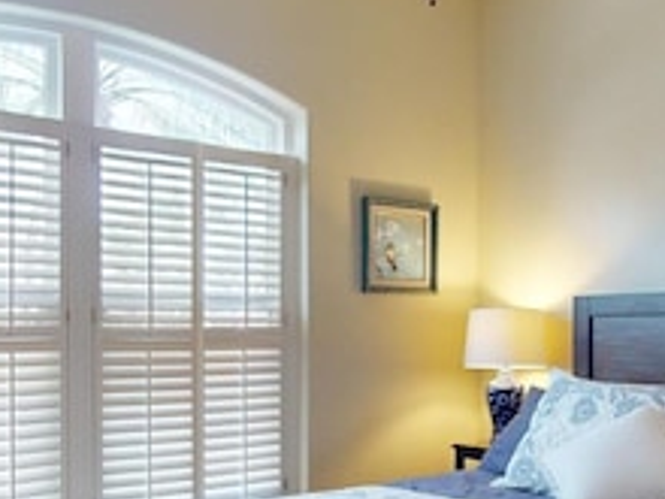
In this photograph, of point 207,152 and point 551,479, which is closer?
point 551,479

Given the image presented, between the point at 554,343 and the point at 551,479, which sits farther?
the point at 554,343

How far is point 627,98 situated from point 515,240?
2.79 feet

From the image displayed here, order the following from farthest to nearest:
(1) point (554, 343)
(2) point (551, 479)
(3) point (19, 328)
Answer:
1. (1) point (554, 343)
2. (3) point (19, 328)
3. (2) point (551, 479)

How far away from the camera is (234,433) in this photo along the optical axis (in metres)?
3.73

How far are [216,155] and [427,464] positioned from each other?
1729mm

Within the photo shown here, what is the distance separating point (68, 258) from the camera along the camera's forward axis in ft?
11.1

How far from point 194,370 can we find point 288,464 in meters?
0.61

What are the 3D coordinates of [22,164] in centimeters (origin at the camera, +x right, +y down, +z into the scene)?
(-104, -28, 333)

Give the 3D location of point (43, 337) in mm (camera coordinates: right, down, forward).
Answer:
(-982, 314, 3313)

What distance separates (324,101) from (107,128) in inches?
37.7

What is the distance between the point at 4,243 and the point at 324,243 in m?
1.29

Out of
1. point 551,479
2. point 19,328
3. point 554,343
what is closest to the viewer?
point 551,479

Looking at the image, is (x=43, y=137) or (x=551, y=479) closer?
(x=551, y=479)

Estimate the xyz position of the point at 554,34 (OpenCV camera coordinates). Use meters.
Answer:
(1.03, -0.97, 4.22)

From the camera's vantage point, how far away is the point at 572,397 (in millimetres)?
2891

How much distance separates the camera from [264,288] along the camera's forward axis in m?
3.86

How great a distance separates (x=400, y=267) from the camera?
4.20 meters

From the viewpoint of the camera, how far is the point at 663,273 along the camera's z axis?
364cm

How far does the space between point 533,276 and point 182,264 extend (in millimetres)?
1620

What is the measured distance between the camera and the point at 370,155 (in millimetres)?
4176

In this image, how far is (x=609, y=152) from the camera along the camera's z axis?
3.92 metres

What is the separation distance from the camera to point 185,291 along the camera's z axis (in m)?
3.63
